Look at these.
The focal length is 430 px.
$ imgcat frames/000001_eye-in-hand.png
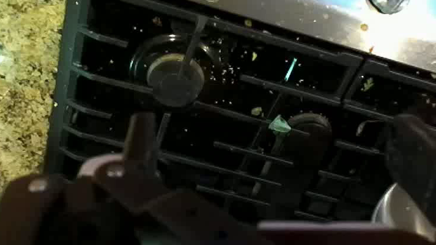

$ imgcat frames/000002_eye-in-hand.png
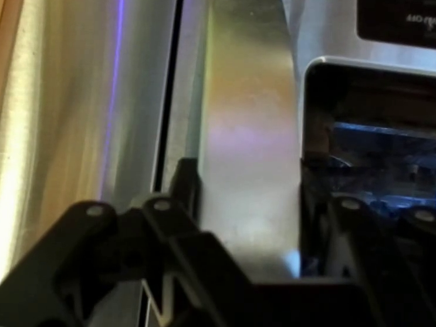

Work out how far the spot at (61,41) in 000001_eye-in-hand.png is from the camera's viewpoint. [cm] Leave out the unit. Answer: 54
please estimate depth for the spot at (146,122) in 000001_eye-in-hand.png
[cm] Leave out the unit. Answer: 15
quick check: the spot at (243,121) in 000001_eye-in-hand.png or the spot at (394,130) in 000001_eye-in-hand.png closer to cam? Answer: spot at (394,130) in 000001_eye-in-hand.png
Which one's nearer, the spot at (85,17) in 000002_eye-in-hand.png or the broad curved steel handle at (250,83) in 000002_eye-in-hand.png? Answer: broad curved steel handle at (250,83) in 000002_eye-in-hand.png
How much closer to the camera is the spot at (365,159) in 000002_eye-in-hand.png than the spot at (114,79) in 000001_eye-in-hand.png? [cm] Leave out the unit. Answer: 35
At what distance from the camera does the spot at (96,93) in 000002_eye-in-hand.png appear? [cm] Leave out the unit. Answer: 19
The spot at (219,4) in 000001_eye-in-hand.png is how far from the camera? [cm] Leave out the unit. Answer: 52
